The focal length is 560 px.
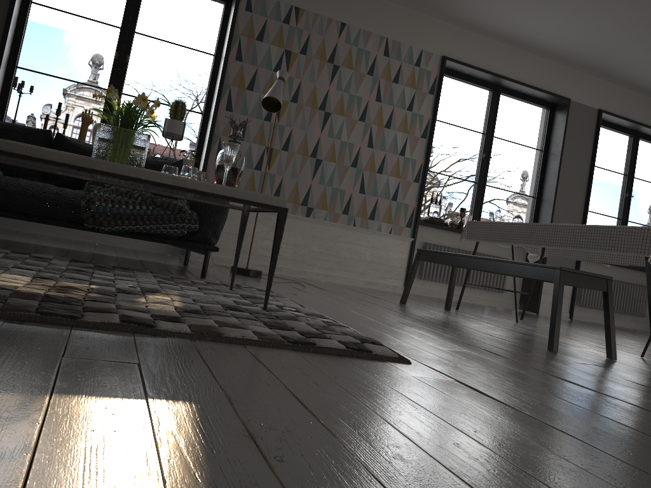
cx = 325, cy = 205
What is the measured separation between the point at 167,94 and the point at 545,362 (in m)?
35.1

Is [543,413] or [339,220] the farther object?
[339,220]

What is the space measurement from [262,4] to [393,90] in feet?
5.24

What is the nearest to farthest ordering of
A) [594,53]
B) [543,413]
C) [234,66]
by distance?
[543,413] < [234,66] < [594,53]

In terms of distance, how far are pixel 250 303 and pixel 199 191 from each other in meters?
0.59

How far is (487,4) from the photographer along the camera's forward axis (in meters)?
5.60

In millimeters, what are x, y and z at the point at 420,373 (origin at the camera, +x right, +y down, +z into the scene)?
(293, 518, 1735)

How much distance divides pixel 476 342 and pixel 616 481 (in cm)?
178

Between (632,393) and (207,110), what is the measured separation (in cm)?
436

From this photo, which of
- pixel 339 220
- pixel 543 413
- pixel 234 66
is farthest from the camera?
pixel 339 220

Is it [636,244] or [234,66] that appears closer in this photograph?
[636,244]

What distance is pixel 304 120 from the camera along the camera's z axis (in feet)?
18.3

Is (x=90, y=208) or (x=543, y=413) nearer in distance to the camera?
(x=543, y=413)

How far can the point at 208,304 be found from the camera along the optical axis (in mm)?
2246

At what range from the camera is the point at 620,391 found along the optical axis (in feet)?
6.88

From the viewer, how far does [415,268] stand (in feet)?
14.7

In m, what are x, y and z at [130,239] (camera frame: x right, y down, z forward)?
(-1.82, 0.31, 5.25)

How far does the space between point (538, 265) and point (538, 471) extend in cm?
238

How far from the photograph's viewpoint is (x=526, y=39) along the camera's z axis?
20.5 ft

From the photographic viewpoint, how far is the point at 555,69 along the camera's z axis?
22.1 ft

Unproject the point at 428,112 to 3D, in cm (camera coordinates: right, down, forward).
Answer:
(111, -101, 610)

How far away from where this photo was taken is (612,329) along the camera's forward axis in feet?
10.3

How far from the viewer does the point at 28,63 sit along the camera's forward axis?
32.3 m
